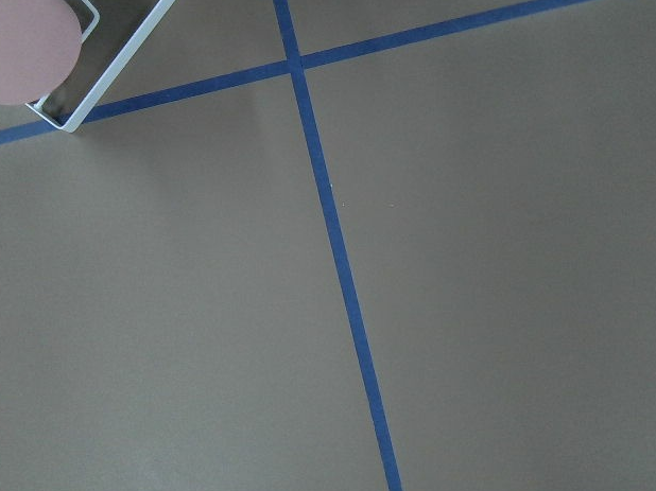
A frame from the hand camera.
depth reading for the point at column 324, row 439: 370 millimeters
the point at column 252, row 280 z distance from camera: 362 millimeters
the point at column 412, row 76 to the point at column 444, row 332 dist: 188 millimeters
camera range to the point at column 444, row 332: 366 millimeters
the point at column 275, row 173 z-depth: 358 millimeters
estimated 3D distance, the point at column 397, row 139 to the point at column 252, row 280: 148 millimeters
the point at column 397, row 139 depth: 358 millimeters
